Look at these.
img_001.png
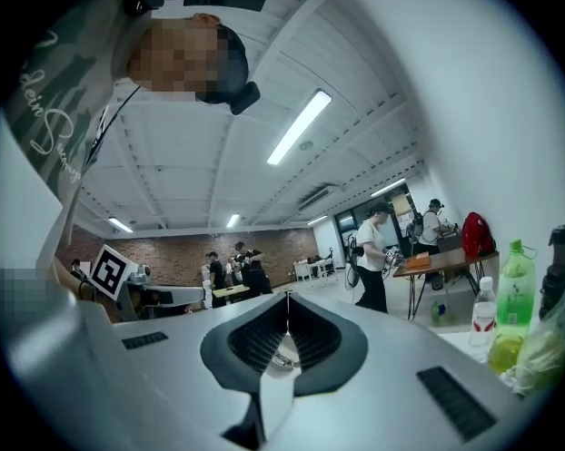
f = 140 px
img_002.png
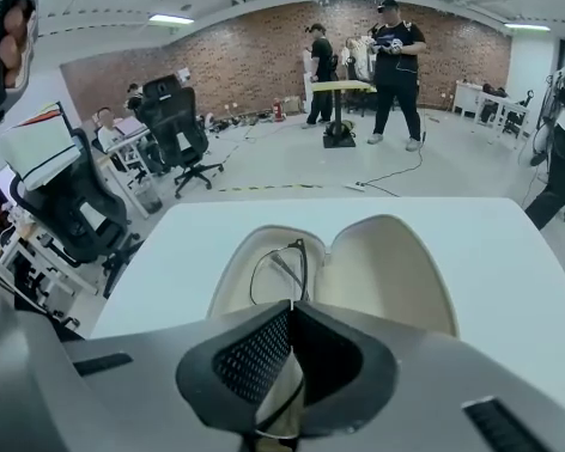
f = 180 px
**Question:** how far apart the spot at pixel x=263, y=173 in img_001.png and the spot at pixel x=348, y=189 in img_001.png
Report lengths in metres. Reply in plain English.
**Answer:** A straight line from the spot at pixel x=263, y=173 in img_001.png to the spot at pixel x=348, y=189 in img_001.png would be 2.68 meters long.

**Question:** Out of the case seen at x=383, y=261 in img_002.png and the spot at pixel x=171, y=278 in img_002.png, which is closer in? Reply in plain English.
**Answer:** Between the case seen at x=383, y=261 in img_002.png and the spot at pixel x=171, y=278 in img_002.png, the lens is nearest to the case seen at x=383, y=261 in img_002.png.

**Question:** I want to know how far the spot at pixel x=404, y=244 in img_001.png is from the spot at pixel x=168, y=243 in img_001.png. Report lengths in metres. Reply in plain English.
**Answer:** Taking depth into account, the spot at pixel x=404, y=244 in img_001.png and the spot at pixel x=168, y=243 in img_001.png are 7.96 meters apart.

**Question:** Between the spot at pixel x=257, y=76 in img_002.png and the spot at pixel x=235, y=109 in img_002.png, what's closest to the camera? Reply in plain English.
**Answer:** Of the spot at pixel x=235, y=109 in img_002.png and the spot at pixel x=257, y=76 in img_002.png, the one nearer the lens is the spot at pixel x=257, y=76 in img_002.png.

